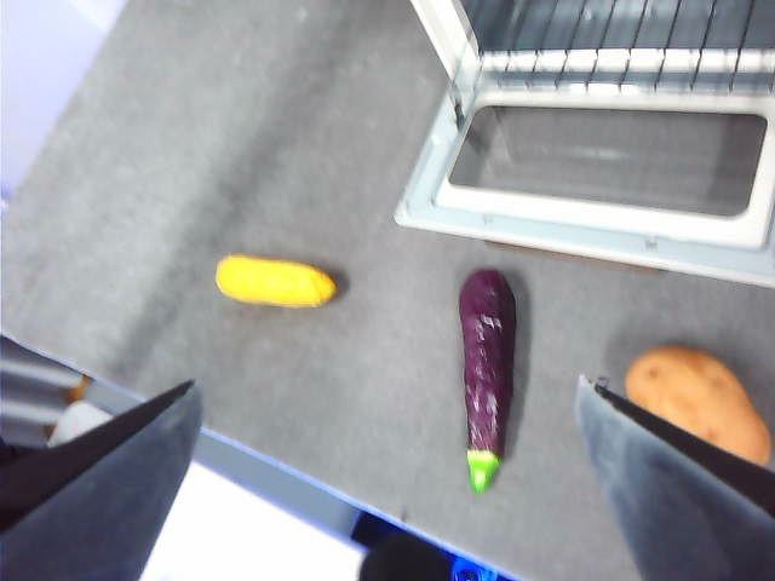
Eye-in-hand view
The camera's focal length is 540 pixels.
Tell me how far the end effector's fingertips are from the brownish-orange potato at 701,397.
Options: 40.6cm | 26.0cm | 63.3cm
26.0cm
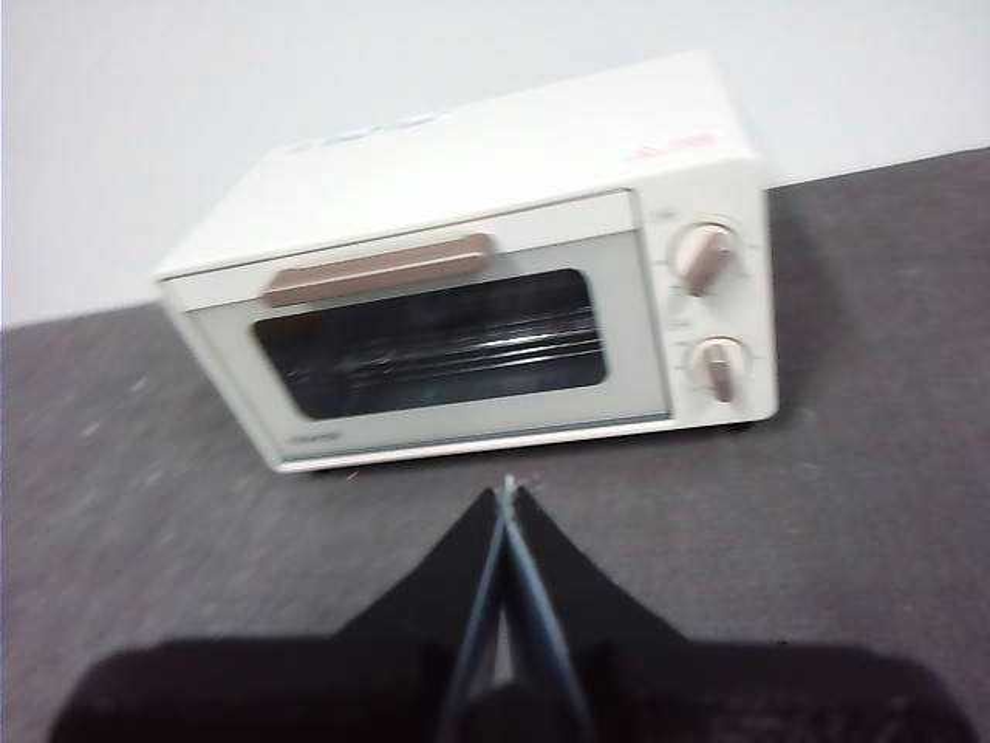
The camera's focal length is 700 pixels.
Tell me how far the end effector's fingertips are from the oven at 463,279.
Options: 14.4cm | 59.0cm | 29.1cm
29.1cm
